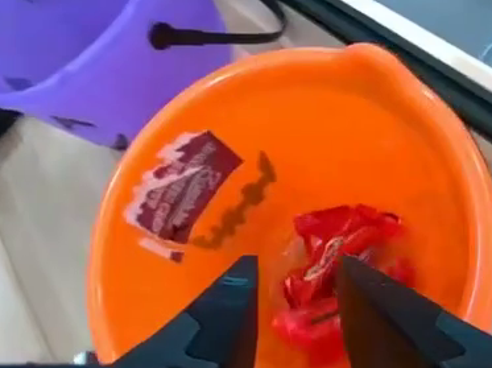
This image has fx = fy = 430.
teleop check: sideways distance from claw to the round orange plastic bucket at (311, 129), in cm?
1.2 cm right
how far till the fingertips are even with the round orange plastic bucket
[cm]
12.4 cm
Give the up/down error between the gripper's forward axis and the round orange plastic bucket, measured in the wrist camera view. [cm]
1.5 cm up
